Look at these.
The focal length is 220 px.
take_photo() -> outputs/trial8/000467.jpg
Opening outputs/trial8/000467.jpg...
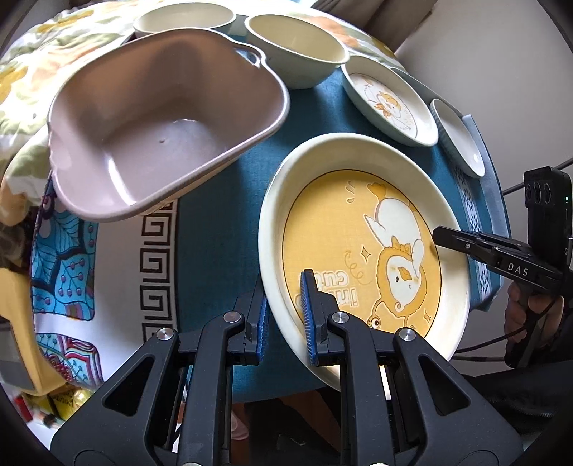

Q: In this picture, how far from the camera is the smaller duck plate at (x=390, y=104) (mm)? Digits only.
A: 286
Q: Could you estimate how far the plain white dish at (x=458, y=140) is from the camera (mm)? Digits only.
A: 357
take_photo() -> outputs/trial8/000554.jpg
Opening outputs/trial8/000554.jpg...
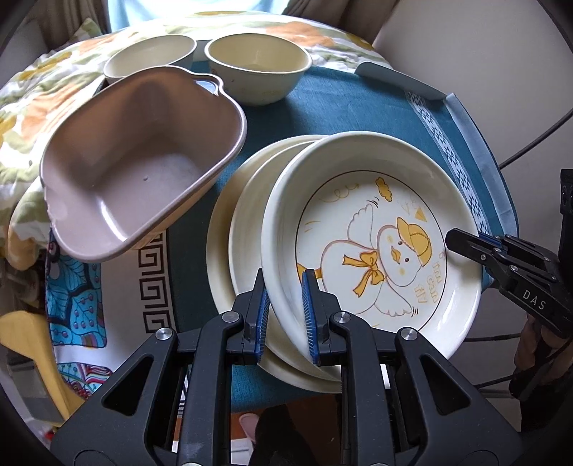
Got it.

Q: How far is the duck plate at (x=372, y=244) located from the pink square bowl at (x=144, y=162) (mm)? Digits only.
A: 211
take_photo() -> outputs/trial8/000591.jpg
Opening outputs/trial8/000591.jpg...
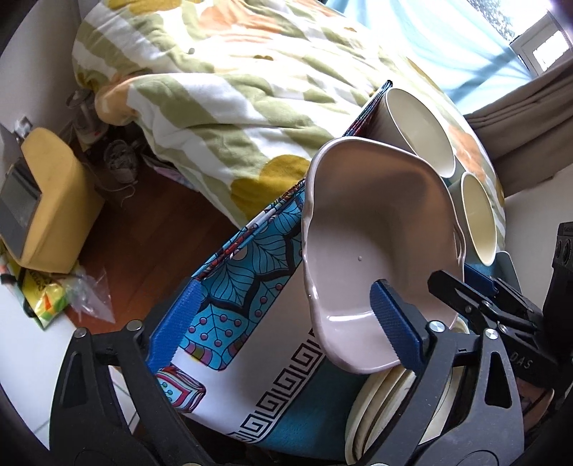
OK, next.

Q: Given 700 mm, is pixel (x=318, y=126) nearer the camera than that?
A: yep
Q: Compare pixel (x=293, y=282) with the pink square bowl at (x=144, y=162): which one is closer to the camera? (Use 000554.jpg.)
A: pixel (x=293, y=282)
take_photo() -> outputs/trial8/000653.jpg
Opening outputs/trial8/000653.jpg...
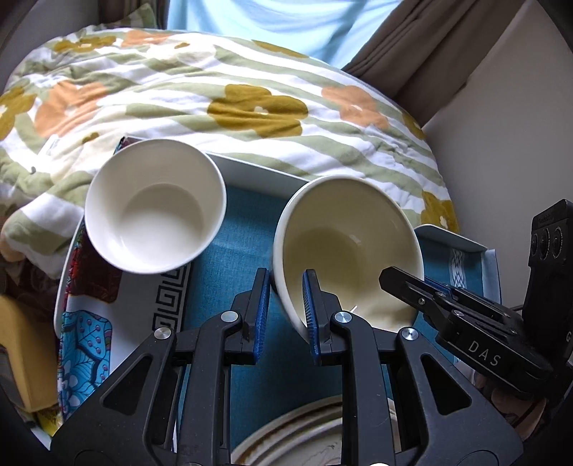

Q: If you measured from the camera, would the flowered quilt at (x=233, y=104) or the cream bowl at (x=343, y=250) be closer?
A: cream bowl
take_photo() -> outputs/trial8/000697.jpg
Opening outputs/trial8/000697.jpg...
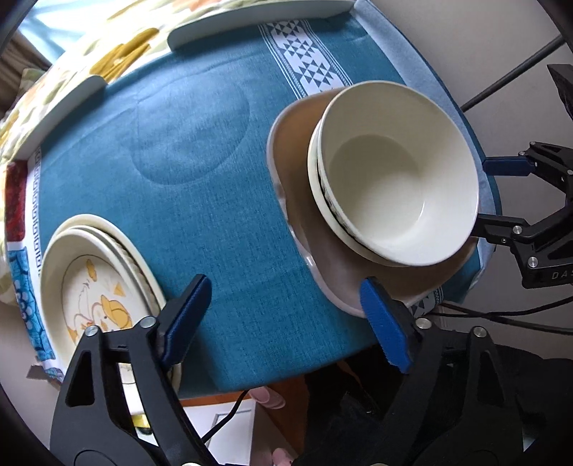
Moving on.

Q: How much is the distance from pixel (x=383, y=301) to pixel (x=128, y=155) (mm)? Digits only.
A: 252
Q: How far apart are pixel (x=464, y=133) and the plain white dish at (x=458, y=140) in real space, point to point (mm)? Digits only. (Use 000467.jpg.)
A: 52
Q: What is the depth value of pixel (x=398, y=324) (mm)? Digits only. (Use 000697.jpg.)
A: 72
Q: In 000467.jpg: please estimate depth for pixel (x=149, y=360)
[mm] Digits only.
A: 53
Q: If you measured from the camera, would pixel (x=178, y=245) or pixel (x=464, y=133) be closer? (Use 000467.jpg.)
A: pixel (x=178, y=245)
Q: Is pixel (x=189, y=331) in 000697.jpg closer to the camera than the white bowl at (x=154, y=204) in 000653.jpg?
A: yep
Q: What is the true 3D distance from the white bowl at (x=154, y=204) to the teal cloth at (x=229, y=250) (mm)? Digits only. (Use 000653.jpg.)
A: 86
